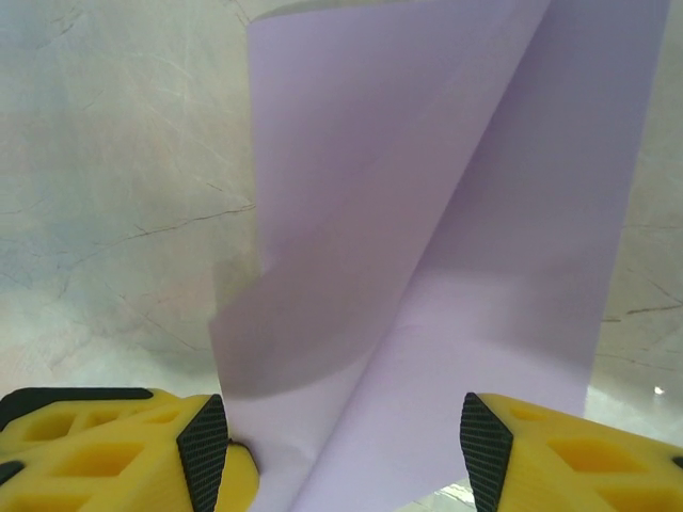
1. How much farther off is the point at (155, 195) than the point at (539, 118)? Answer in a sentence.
With the point at (539, 118) set to zero depth, the point at (155, 195) sits at 2.6 inches.
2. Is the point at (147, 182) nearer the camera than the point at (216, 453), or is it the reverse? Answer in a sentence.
Measured from the camera, the closer of the point at (147, 182) and the point at (216, 453) is the point at (216, 453).
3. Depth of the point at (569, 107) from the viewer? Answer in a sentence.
The estimated depth of the point at (569, 107) from the camera is 3.4 inches.
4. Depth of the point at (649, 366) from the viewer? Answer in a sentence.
The z-distance from the camera to the point at (649, 366) is 3.7 inches.
